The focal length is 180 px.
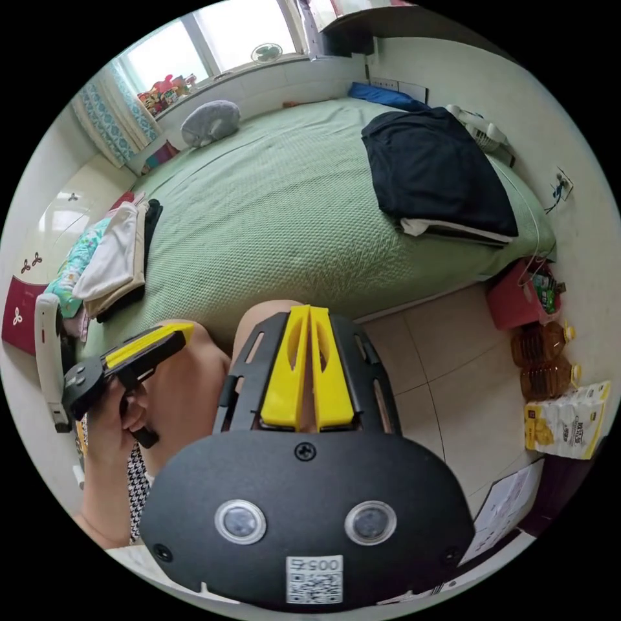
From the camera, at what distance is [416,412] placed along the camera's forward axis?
1.796ft

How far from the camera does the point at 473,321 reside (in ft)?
1.97

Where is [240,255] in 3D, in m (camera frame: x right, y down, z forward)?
(-0.121, -0.104, 0.285)

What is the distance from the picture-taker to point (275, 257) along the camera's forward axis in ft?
0.89

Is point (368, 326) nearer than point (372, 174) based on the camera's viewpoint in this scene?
No

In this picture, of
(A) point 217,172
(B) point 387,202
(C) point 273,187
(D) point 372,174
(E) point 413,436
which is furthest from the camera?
(E) point 413,436

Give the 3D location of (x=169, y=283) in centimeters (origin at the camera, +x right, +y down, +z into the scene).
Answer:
(-30.6, -7.1, 31.2)

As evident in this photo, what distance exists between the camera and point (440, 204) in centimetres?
20.4

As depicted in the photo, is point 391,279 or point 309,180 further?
point 309,180

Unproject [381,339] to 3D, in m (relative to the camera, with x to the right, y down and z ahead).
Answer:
(0.267, 0.089, 0.657)

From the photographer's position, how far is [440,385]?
1.827 feet

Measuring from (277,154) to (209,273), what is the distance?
0.40 m

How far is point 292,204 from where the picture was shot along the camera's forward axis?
29.8cm

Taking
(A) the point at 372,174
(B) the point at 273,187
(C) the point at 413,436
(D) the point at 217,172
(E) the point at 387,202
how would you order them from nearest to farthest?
(E) the point at 387,202 < (A) the point at 372,174 < (B) the point at 273,187 < (D) the point at 217,172 < (C) the point at 413,436

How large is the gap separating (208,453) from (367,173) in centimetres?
44.8

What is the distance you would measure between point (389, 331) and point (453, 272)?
42.6cm

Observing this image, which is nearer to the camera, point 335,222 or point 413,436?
point 335,222

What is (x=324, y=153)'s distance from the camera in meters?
0.34

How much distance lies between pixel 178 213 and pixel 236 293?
386mm

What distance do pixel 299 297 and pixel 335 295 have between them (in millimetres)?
57

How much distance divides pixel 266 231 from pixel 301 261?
0.09m

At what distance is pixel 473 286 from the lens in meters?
0.65

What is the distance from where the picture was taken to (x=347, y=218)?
0.870ft
